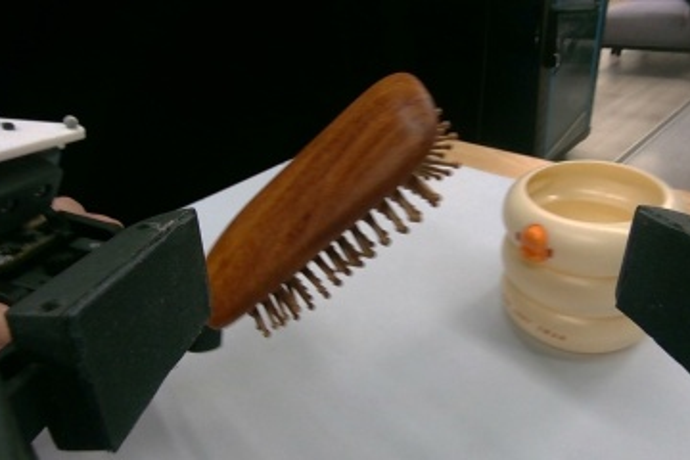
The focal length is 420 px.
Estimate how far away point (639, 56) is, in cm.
341.8
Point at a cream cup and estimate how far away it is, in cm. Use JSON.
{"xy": [570, 253], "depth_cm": 22.8}
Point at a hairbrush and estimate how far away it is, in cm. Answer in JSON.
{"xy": [332, 192], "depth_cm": 14.9}
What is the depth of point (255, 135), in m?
1.27
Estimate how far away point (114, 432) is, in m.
0.06
